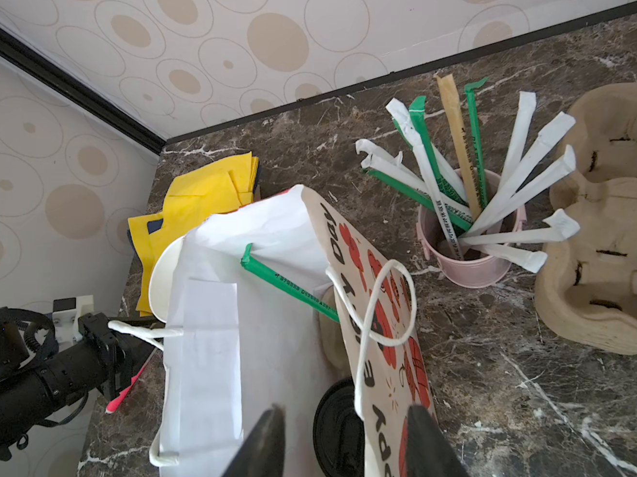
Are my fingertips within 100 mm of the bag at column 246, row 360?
No.
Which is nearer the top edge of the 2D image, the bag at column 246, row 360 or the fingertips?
The bag at column 246, row 360.
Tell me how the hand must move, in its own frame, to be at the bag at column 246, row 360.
79 mm to the left, then 107 mm down, then 129 mm forward.
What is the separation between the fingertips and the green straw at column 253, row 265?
210 mm.
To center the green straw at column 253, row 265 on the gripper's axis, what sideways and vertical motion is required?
82 mm to the left, then 58 mm down.
